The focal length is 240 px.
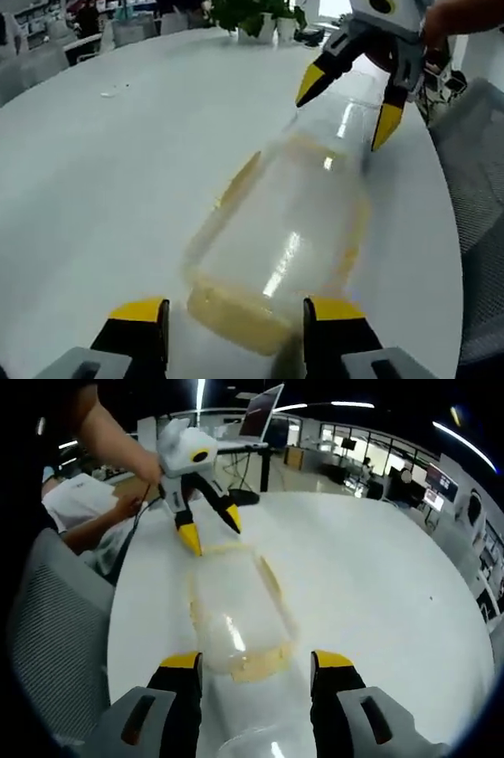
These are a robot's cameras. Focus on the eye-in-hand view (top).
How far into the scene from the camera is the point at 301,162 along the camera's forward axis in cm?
24.5

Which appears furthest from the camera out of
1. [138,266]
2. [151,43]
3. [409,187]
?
[151,43]

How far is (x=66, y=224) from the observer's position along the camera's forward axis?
16.5 centimetres

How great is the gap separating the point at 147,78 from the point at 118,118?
0.193 metres

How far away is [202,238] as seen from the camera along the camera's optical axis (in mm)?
171

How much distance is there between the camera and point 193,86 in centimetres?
39.6

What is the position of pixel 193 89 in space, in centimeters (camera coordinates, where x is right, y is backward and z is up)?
(-10.2, -38.3, 17.5)

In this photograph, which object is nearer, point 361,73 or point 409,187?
point 409,187

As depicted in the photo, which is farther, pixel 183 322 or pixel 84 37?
pixel 84 37

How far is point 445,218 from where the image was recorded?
19.6 cm

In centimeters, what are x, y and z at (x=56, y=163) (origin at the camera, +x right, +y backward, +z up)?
(-25.1, -22.6, 3.3)

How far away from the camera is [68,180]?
0.205 metres

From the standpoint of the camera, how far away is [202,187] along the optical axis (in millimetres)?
210

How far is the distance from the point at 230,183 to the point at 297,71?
0.426m

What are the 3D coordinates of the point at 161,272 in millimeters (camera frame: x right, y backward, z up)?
(-62, -148, -57)

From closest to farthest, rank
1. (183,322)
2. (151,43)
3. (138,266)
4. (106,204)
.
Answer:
1. (183,322)
2. (138,266)
3. (106,204)
4. (151,43)

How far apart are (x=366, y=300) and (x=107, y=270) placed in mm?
187

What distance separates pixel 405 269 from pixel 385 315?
0.046 metres

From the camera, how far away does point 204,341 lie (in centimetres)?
11.7

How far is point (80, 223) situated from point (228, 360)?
0.167 meters

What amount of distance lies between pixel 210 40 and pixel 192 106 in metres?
0.676

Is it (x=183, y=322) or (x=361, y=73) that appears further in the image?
(x=361, y=73)

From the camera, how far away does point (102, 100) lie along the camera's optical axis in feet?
1.200
